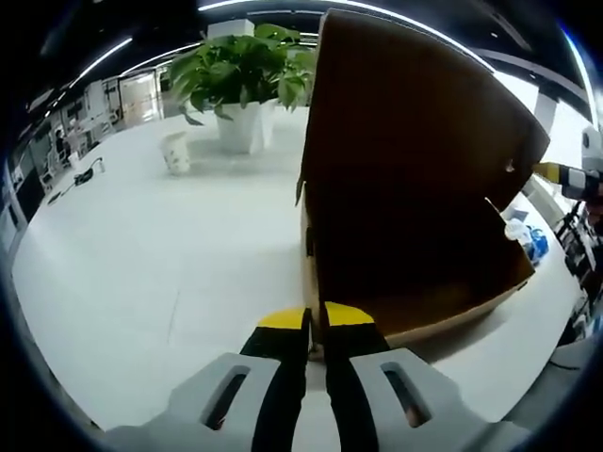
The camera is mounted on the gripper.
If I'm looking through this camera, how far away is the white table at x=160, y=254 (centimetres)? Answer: roughly 21.8 centimeters
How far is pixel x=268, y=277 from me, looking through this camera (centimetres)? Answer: roughly 21.8 centimeters
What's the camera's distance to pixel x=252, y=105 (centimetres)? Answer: roughly 35.8 centimeters
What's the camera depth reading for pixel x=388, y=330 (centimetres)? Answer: roughly 17.1 centimeters
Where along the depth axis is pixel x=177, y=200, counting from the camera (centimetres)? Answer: roughly 30.4 centimeters
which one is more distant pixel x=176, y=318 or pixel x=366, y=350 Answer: pixel x=176, y=318
